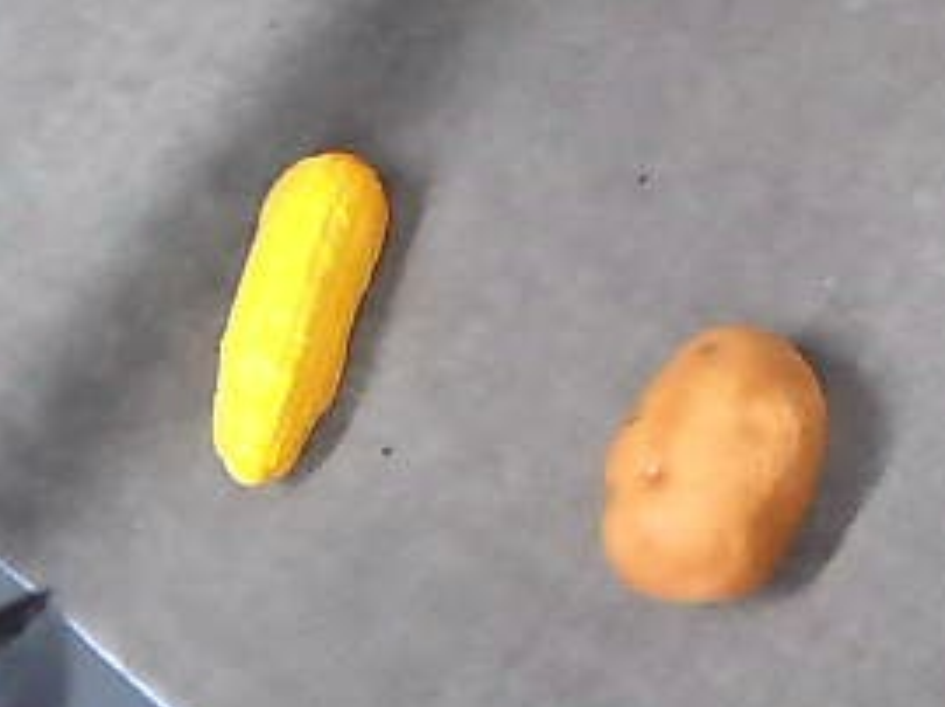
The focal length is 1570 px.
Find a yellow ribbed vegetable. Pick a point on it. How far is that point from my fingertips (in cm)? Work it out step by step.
Where the fingertips would meet: at (632, 633), depth ~ 13.4 cm
Yellow ribbed vegetable: at (320, 229), depth ~ 59.6 cm
Ahead = object depth - fingertip depth = 59.6 - 13.4 = 46.2 cm
Right of the fingertips ~ -11.8 cm
Down from the fingertips ~ -6.3 cm
Total distance = sqrt(ahead**2 + right**2 + down**2) = sqrt(46.2**2 + (-11.8)**2 + (-6.3)**2) = 48.1 cm
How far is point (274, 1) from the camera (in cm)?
71.5
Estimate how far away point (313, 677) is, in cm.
55.4
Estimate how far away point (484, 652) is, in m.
0.53
